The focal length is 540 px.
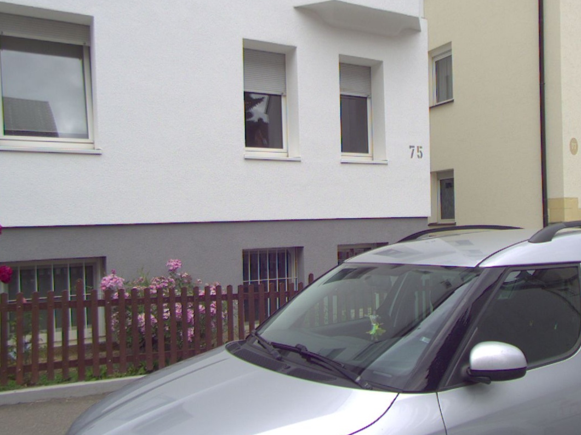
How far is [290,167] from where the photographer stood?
310 inches

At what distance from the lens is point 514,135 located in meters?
12.9

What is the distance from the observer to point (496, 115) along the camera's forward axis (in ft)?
44.2

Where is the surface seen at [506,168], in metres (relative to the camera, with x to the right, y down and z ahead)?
(5.30, -1.16, 13.18)

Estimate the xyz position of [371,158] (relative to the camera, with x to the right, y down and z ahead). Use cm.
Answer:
(130, -89, 858)

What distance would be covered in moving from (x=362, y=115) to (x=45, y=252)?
541cm

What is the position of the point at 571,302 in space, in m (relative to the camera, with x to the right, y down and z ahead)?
(1.31, 0.38, 2.48)

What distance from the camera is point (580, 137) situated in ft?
40.5

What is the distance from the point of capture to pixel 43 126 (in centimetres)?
698

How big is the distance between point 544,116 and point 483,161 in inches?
77.1

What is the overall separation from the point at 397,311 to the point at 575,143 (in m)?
10.6

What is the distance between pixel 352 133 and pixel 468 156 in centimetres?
518

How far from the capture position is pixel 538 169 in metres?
12.3

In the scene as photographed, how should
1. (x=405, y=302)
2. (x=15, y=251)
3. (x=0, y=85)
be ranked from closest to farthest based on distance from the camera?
(x=405, y=302) → (x=15, y=251) → (x=0, y=85)

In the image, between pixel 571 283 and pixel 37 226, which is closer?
pixel 571 283

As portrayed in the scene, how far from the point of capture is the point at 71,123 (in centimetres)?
721

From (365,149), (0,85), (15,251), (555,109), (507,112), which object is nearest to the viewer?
(15,251)

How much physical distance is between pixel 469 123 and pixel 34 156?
36.5 ft

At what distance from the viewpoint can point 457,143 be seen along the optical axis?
14518 mm

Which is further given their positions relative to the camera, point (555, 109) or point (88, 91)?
point (555, 109)

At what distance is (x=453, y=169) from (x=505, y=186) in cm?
178

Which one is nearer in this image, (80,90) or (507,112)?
(80,90)

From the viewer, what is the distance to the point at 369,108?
29.6 ft
